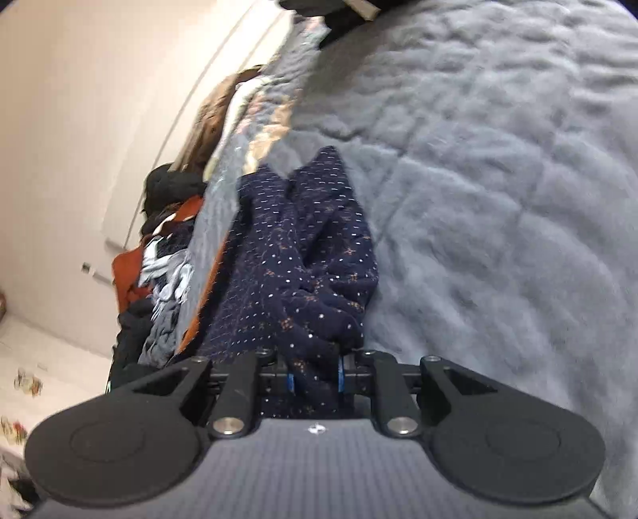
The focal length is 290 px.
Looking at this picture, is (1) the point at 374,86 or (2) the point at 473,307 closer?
(2) the point at 473,307

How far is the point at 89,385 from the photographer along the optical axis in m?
1.62

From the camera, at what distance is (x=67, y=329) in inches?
68.07

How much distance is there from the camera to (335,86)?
0.34 meters

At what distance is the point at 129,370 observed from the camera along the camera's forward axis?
0.48m

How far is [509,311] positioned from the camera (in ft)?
0.31

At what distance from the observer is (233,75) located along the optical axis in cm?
116.9

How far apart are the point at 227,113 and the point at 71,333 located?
208.6 centimetres

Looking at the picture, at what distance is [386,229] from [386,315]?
0.05 metres

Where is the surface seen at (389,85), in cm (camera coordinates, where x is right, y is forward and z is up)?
(6.6, 22.5, 16.4)

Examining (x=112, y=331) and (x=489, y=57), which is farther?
(x=112, y=331)

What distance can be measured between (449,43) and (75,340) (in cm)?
274.5

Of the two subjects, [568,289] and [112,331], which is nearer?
[568,289]

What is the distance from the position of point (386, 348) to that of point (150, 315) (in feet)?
2.48

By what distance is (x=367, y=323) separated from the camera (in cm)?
15.7

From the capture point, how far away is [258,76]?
3.770 feet

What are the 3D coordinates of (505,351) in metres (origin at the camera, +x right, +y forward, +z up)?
(0.071, 0.091, -0.031)

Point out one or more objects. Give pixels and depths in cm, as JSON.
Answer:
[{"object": "grey blanket", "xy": [499, 180], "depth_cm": 11.5}]
